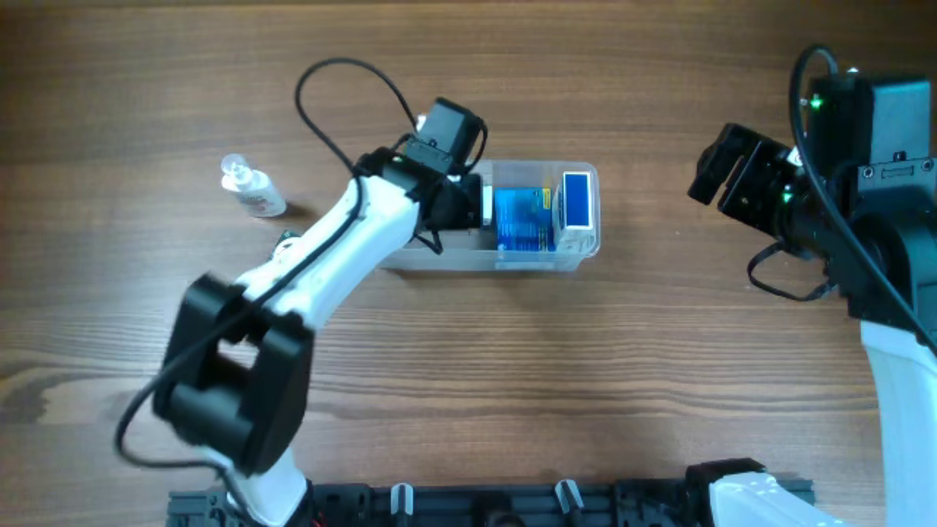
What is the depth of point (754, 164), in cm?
51.7
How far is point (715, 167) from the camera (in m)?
0.539
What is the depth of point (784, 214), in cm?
48.3
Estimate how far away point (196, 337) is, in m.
0.452
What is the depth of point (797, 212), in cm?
46.4
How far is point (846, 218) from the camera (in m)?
0.403
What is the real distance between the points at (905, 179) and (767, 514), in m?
0.324
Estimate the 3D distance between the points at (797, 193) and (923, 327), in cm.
15.0
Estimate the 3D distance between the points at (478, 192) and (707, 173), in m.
0.297
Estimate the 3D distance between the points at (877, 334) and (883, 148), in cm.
10.8
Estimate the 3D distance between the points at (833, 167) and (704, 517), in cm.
42.9
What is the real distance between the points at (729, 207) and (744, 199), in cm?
1.2
